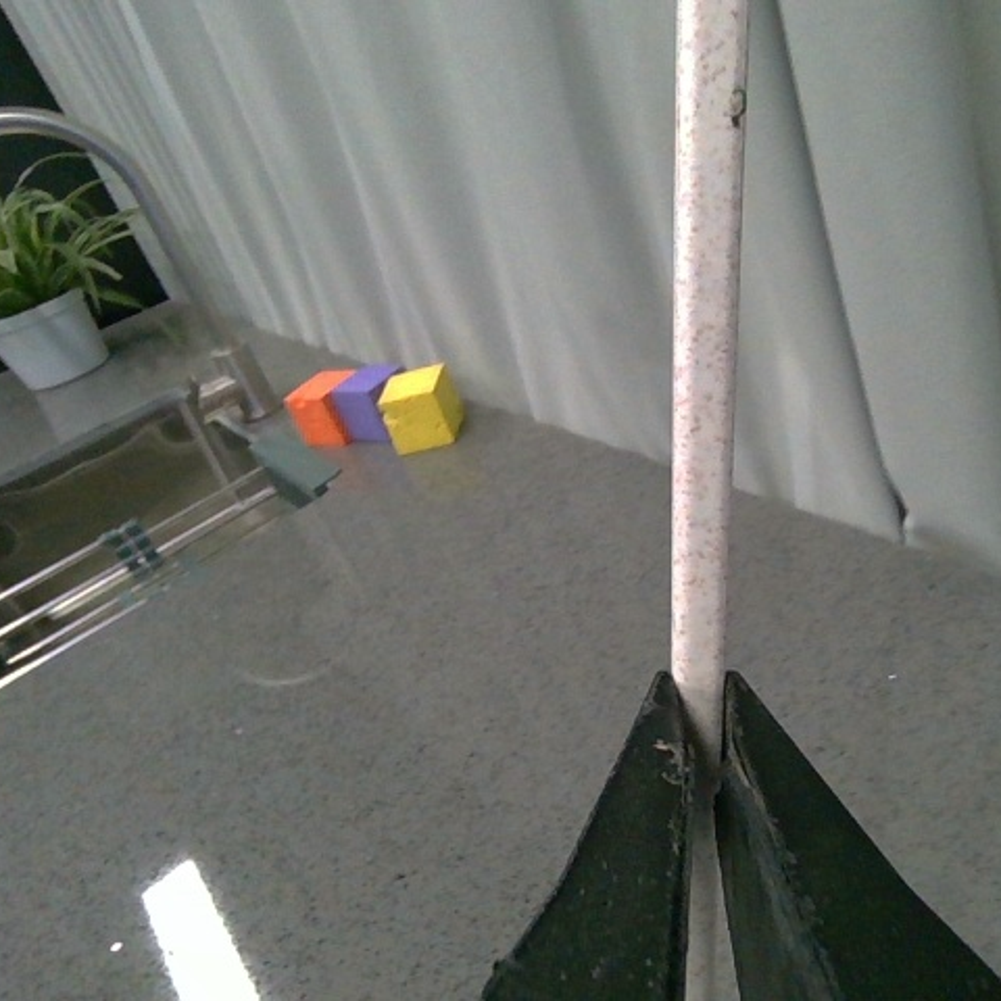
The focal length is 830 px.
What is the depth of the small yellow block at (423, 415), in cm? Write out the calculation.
Real size ≈ 7.9 cm
Edges: (412, 370), (431, 446)
Size in pixels = √((431 - 412)² + (446 - 370)²) = 78 px
Distance from the camera = focal length · real size / size in pixels = 830 · 7.9 / 78 = 84.1 cm
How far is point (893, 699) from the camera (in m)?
0.430
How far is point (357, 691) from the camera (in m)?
0.532
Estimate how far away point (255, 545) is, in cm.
73.5
